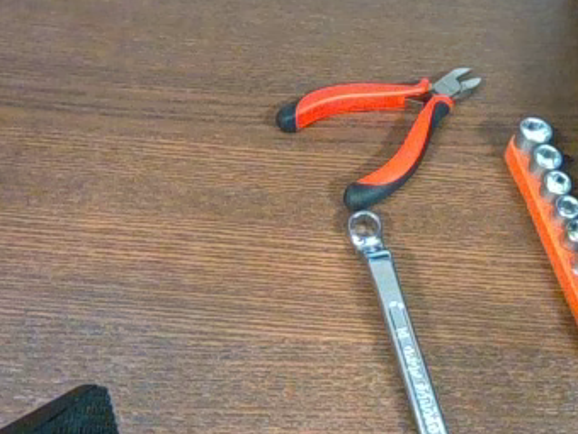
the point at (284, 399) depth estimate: 212 mm
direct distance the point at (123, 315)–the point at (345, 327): 89 mm
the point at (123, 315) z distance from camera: 234 mm
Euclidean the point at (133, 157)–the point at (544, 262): 198 mm
